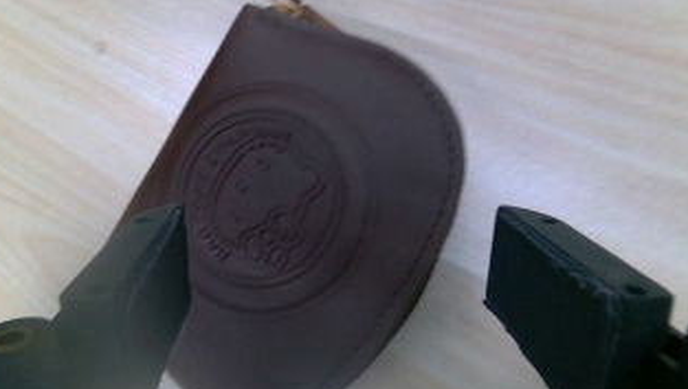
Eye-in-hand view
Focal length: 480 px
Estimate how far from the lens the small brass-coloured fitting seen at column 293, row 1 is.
6.8 inches

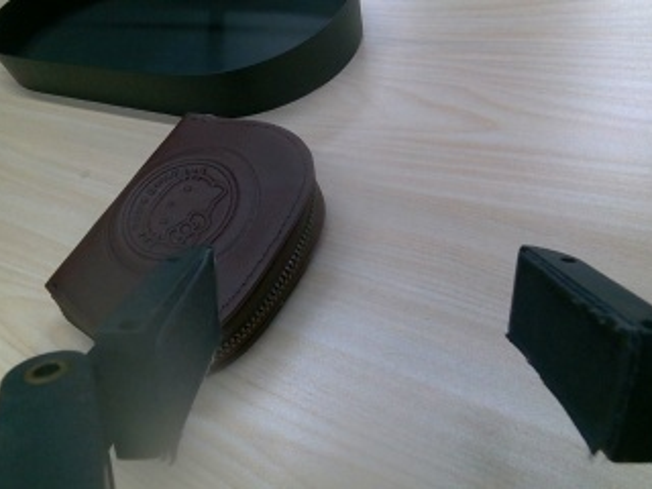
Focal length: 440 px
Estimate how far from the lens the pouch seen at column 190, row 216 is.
6.7 inches

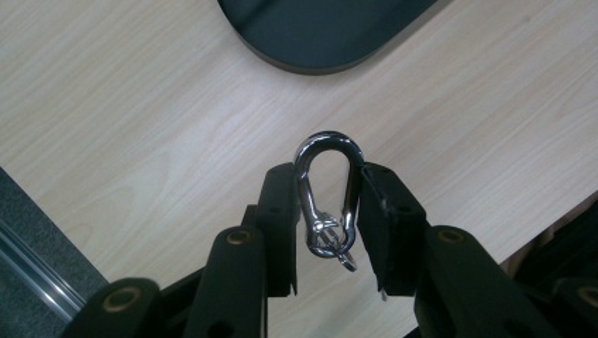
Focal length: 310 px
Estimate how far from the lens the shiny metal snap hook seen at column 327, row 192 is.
10.1 inches

